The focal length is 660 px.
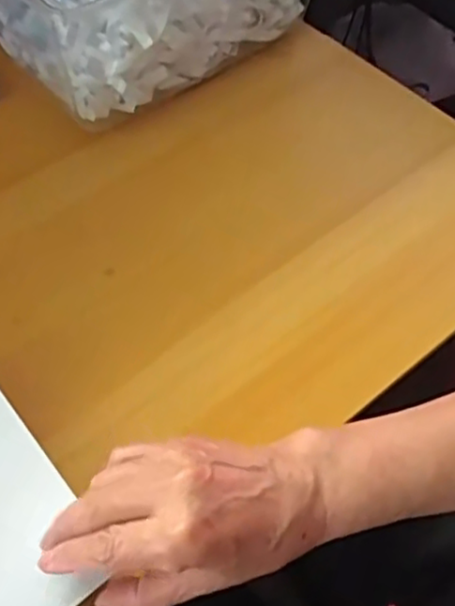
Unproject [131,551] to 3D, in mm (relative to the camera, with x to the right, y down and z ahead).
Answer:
(-45, 116, 309)

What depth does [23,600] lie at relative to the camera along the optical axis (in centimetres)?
34.3

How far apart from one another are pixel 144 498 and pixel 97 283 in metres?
0.22

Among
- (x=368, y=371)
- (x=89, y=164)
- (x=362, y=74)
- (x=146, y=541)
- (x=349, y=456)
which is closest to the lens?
(x=146, y=541)

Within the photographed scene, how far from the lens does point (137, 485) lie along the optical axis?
32.3 centimetres

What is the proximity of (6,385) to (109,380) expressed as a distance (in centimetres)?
7.0

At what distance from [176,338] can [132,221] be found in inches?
4.28

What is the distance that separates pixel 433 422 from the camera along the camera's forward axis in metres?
0.38

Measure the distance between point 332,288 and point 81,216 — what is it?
0.20 metres

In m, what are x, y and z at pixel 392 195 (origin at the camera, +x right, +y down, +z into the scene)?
(0.135, -0.089, 0.560)

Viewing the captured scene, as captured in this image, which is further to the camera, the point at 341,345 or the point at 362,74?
the point at 362,74

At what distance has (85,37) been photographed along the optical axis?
1.749 feet

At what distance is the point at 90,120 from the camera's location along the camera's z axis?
0.56 m

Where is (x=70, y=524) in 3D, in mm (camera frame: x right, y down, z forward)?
(-79, 112, 331)

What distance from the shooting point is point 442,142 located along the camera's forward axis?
0.58 metres

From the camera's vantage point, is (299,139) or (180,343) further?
(299,139)

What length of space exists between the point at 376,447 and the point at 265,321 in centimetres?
15.3

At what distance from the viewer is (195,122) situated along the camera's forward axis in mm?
585

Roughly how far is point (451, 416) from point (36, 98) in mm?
422

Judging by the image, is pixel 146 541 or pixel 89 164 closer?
pixel 146 541

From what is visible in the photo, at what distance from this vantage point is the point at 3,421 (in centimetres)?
38.4

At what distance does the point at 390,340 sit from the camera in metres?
0.48

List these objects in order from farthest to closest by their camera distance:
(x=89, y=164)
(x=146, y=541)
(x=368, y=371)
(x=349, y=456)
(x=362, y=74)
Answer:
(x=362, y=74) → (x=89, y=164) → (x=368, y=371) → (x=349, y=456) → (x=146, y=541)
